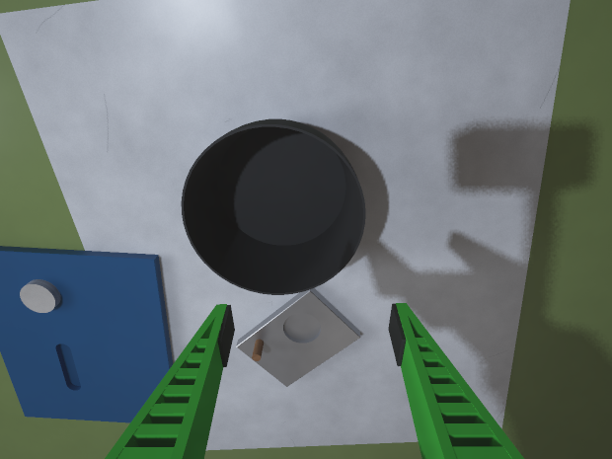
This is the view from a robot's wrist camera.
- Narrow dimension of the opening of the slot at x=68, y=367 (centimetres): 1.4
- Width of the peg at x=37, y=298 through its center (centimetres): 3.0
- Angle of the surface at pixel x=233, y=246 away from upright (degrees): 8
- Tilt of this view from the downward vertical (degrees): 25
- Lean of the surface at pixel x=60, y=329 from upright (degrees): 90
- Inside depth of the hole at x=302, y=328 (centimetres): 0.4
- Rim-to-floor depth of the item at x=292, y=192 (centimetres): 5.7
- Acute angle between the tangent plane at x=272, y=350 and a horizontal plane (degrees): 0
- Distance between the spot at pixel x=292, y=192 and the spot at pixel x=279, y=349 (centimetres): 14.9
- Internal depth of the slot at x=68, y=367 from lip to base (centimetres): 0.6
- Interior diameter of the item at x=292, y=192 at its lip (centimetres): 11.0
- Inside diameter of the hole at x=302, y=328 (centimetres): 3.3
